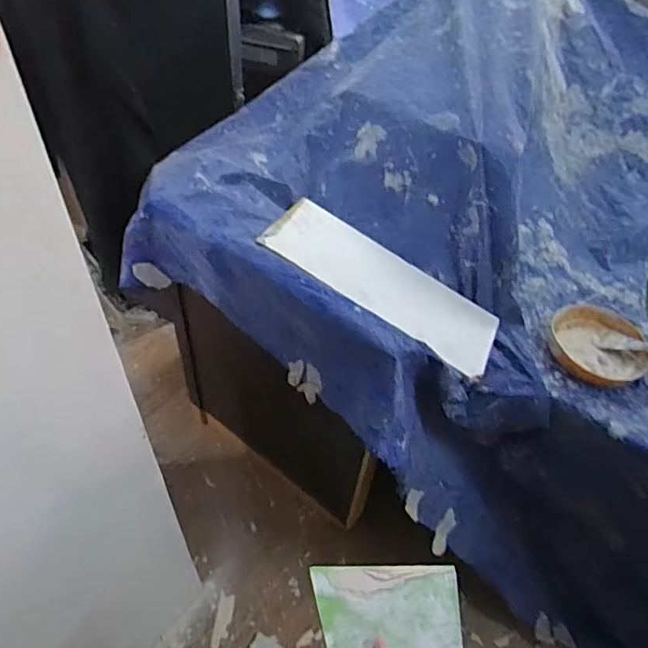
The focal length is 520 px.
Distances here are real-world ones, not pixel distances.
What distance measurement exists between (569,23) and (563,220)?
55.3 centimetres

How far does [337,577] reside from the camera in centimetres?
61.8

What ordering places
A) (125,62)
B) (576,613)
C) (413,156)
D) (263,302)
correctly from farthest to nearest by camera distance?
(576,613) > (125,62) > (413,156) > (263,302)

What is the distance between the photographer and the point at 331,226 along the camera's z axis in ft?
3.798

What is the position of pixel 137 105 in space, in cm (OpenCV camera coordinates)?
(-51.3, -60.1, 139.8)

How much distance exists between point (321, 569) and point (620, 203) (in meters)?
1.264

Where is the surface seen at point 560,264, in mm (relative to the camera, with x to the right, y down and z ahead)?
(598, -151, 1309)

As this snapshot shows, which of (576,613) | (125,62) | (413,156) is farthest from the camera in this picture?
(576,613)

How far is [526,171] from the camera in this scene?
134.0 cm

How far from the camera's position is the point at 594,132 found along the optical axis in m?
1.421

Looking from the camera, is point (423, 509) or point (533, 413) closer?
point (533, 413)

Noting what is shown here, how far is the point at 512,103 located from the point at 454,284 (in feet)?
1.449

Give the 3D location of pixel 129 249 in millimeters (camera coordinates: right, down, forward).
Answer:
(-459, -178, 1213)

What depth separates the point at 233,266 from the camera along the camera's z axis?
1.071 meters

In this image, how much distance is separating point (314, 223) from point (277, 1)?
112.0 centimetres

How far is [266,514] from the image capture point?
1.724m

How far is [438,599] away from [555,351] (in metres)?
0.688

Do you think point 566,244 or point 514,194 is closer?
point 514,194

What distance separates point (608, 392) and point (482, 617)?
2.656 feet

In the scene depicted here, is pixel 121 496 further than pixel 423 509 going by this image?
Yes

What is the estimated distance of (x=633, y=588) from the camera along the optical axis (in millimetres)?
1316

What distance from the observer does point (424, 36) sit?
53.26 inches

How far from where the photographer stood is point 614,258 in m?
1.338
